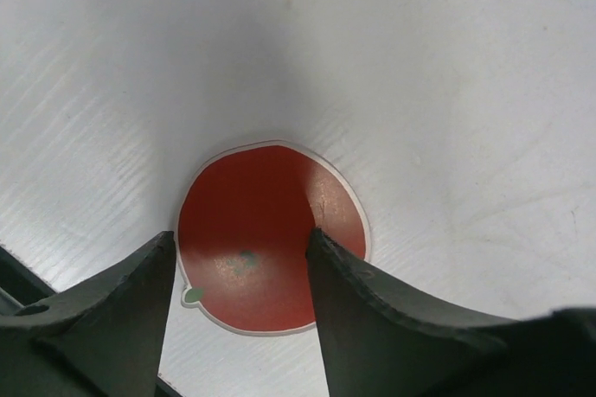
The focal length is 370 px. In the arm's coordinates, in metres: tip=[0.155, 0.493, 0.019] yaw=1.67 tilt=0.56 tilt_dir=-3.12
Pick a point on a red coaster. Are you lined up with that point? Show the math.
Red coaster: at (258, 215)
Spot straight below the gripper: (241, 237)
Offset right in the picture ≈ 0.006 m
Offset up in the picture ≈ 0.009 m
Picture right, in the arm's axes = (cos(yaw), sin(yaw)) = (cos(1.67), sin(1.67)) = (-0.099, 0.995)
Picture up, in the arm's axes = (-sin(yaw), cos(yaw)) = (-0.995, -0.099)
Move = offset right · picture right + offset up · picture up = 0.006 · (-0.099, 0.995) + 0.009 · (-0.995, -0.099) = (-0.010, 0.005) m
Target = tip + move = (0.155, 0.493) + (-0.010, 0.005) = (0.145, 0.498) m
Distance to move = √((-0.010)² + 0.005²) = 0.011 m
Lined up (within 0.02 m)? 0.011 < 0.02, so yes
